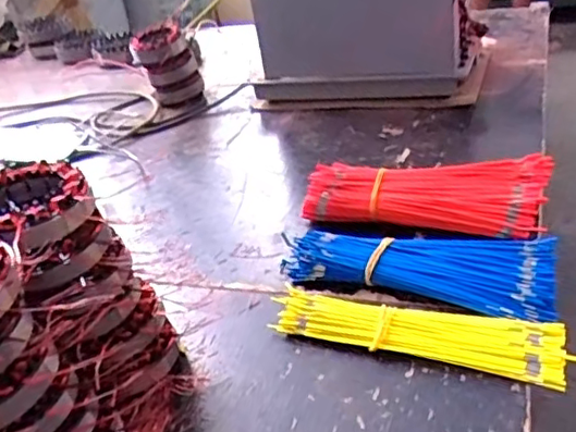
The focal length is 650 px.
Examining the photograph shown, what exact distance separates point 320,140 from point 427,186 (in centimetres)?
26.1

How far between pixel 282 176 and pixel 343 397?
0.394 meters

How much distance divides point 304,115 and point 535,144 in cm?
33.5

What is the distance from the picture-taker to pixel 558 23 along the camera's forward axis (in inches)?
102.96

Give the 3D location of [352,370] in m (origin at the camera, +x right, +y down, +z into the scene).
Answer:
(0.052, 0.125, 0.524)

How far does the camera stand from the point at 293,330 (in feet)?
1.842

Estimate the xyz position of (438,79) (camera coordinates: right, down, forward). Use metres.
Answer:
(0.215, -0.195, 0.927)

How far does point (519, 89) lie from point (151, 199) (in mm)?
551

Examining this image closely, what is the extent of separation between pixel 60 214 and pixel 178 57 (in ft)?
2.257

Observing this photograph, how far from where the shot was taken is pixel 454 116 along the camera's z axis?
2.959ft

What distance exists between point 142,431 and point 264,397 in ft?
0.317

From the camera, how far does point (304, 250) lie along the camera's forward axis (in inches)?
24.38

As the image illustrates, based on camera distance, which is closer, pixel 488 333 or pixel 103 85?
pixel 488 333

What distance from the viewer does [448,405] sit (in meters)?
0.472

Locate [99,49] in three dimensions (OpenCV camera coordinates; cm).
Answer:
(-38.8, -34.4, 137.4)

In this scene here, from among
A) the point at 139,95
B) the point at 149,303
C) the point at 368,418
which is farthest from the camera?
the point at 139,95

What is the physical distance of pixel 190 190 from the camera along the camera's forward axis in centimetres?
83.7

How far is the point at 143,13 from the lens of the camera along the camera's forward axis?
2.416 m

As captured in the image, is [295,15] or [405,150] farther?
[295,15]

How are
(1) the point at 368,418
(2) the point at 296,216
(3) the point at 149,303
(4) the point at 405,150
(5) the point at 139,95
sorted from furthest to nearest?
(5) the point at 139,95, (4) the point at 405,150, (2) the point at 296,216, (3) the point at 149,303, (1) the point at 368,418

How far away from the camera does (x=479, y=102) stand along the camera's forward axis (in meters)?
0.929

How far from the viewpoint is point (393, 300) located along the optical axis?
58.6cm

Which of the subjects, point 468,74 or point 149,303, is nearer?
point 149,303
